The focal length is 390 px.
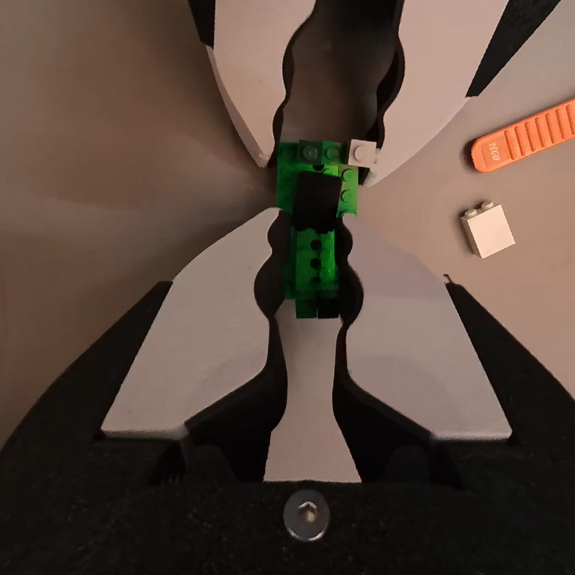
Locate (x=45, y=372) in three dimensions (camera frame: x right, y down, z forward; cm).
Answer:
(-11.2, 3.7, 19.6)

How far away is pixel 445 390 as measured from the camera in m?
0.070

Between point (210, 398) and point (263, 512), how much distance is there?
0.073ft

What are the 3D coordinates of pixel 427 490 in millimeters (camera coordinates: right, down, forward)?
(19, 26, 54)

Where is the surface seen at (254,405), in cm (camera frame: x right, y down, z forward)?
(-0.5, 2.0, 7.2)

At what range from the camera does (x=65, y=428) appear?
68mm

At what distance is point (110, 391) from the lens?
7.3cm

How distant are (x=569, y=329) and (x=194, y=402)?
0.637 ft

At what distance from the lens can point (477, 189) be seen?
165mm

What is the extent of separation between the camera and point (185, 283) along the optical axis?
0.095 m

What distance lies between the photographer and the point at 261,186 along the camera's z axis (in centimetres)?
16.5

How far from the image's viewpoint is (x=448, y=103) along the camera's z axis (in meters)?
0.115

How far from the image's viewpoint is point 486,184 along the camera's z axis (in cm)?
16.4

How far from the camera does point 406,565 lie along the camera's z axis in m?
0.048
